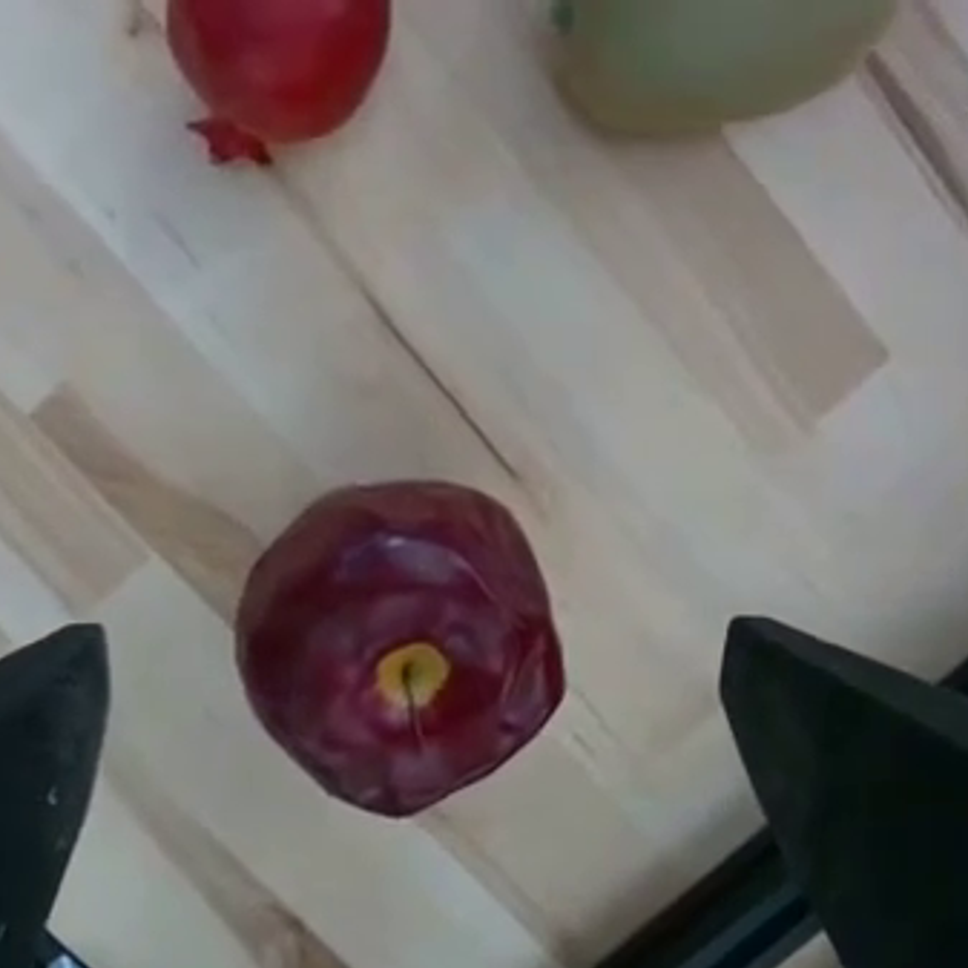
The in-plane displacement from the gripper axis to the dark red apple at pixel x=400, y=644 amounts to 0.1 in left and 1.1 in down.
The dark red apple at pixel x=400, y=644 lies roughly 2.4 in from the fingertips.
